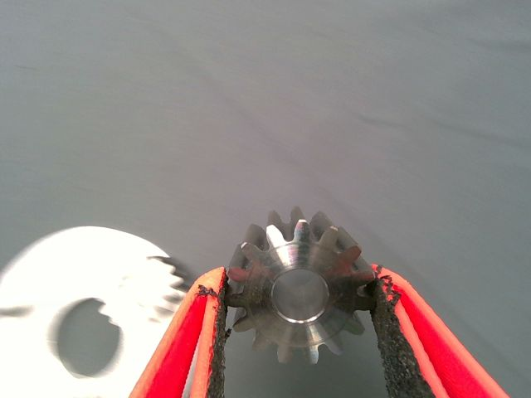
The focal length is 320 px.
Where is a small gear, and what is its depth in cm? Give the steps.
Location: (299, 274)
Endpoints: (255, 334), (347, 234)
Span in pixels = sqrt((347 - 255)^2 + (334 - 234)^2) = 136 px
Real span: about 3.8 cm
Distance from the camera = focal length * real span / span in pixels = 320 * 3.8 / 136 = 8.9 cm
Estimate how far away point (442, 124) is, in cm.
22.6
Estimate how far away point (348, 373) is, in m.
0.203
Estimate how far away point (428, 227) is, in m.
0.215
